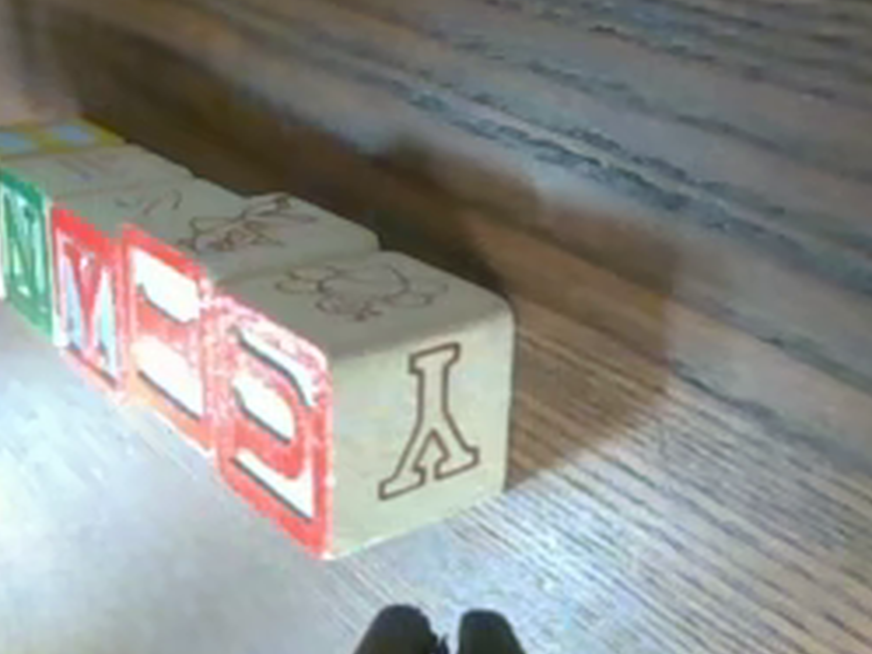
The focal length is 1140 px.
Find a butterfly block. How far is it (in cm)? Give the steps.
Position in the image: (222, 236)
Opposite edges: (126, 393), (283, 196)
Apparent size = sqrt((283 - 126)**2 + (393 - 196)**2) = 252 px
True size ~ 4.1 cm
Depth = focal length * true size / apparent size = 1140 * 4.1 / 252 = 18.5 cm
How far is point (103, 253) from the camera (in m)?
0.189
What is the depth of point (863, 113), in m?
0.112
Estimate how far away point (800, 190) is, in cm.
11.9
